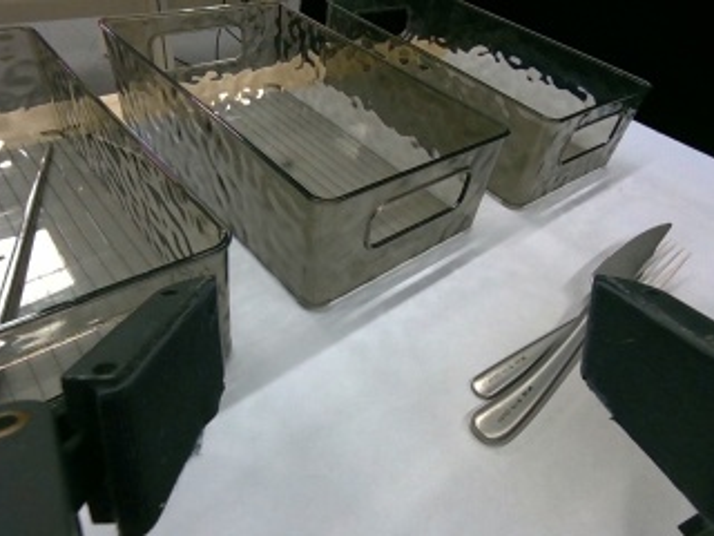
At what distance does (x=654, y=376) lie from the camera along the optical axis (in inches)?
3.07

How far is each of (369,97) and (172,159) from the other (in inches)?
6.19

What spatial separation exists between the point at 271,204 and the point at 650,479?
0.228 metres

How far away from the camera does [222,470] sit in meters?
0.203

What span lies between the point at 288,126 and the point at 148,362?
1.229 feet

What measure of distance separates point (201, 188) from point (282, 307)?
0.105 m

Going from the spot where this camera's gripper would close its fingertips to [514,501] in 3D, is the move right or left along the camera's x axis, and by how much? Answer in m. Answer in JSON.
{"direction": "right", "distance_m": 0.057}

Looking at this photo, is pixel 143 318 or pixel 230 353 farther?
pixel 230 353

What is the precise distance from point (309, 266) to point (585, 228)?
23.4 cm

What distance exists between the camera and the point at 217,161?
284mm

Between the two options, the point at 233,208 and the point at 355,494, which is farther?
the point at 233,208

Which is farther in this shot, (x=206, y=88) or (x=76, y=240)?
(x=206, y=88)

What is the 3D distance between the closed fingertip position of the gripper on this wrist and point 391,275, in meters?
0.188

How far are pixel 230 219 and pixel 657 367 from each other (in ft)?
0.857

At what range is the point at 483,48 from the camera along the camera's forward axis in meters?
0.508

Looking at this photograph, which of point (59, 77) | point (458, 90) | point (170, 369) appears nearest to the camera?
point (170, 369)

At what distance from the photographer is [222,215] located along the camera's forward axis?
1.012 ft

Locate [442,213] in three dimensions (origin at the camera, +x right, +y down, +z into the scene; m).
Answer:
(0.054, -0.034, 0.304)

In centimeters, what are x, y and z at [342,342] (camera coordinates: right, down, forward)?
(-0.8, 4.0, 25.9)

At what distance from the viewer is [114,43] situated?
341 mm

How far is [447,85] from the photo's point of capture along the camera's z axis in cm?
37.4

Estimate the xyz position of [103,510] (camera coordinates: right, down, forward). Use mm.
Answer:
(-36, 34, 68)

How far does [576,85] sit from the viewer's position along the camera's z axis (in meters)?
0.448

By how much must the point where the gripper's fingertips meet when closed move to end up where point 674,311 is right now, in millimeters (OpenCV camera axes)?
(41, 0, -35)

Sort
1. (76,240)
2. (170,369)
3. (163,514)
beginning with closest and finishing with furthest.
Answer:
1. (170,369)
2. (163,514)
3. (76,240)

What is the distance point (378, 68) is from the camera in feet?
1.197

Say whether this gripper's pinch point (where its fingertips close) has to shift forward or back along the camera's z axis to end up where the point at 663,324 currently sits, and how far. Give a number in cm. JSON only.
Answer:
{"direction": "back", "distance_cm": 3.7}
